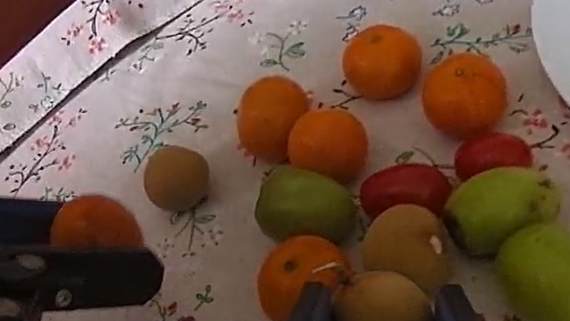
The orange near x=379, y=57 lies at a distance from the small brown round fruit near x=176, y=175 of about 9.5 cm.
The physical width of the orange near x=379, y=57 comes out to 3.2 cm.
